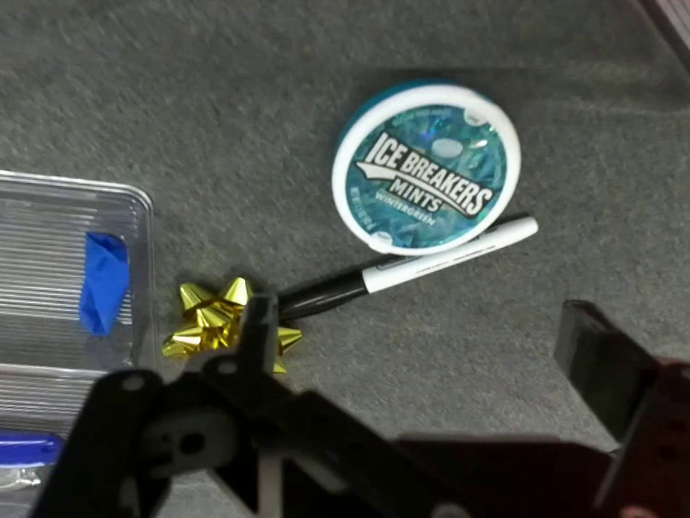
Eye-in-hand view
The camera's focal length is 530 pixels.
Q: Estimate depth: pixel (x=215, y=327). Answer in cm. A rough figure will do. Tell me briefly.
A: Roughly 26 centimeters.
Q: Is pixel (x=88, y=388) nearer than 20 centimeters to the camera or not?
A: nope
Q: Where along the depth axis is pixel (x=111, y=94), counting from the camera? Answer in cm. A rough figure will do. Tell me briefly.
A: 21 centimeters.
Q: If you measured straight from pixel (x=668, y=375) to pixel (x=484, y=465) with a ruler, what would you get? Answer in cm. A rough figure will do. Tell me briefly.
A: Around 6 centimeters.
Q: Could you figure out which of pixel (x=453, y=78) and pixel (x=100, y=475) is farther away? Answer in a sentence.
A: I'd go with pixel (x=453, y=78).
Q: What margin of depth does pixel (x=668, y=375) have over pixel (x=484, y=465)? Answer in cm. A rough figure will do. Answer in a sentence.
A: I'd say 3 centimeters.
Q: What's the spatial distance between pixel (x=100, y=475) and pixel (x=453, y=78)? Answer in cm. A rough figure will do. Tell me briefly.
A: Just about 19 centimeters.
